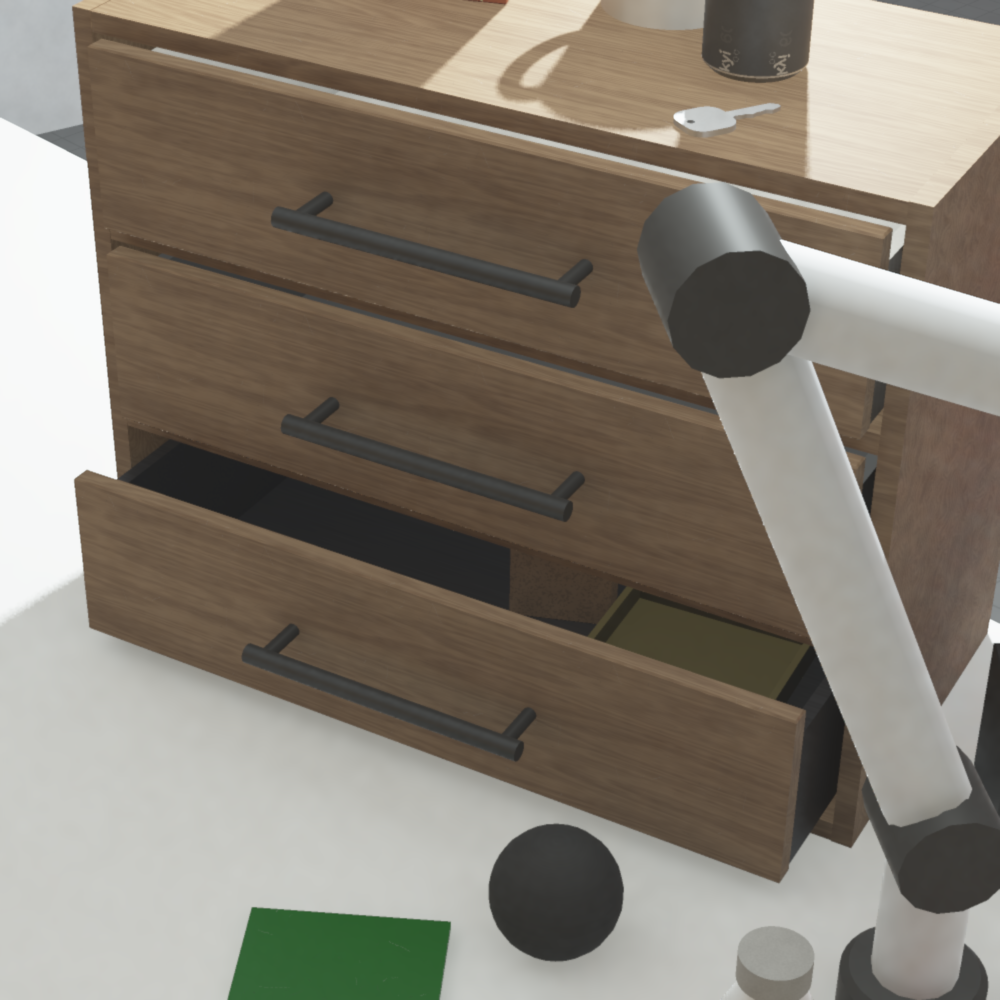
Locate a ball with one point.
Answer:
(556, 892)

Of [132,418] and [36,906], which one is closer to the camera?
[36,906]

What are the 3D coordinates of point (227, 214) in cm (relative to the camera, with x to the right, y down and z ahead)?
(-14.2, -14.9, 117.5)

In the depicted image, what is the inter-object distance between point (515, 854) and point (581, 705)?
97 millimetres

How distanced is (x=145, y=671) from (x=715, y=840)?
360mm

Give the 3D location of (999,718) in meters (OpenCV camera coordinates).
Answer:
(0.261, 0.114, 1.177)

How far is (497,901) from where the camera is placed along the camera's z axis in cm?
109.2

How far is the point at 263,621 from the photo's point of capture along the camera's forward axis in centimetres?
124.3

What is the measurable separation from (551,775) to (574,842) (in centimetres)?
10.0

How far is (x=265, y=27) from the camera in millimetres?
1154

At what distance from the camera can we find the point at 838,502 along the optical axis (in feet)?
2.917

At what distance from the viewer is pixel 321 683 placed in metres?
1.190

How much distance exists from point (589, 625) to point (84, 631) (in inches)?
11.82

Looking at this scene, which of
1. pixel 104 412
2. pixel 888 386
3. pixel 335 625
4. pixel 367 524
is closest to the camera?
pixel 888 386

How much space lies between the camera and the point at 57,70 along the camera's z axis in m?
3.788

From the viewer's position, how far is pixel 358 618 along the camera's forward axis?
47.41 inches

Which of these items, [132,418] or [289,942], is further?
[132,418]

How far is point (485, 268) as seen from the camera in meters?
1.066
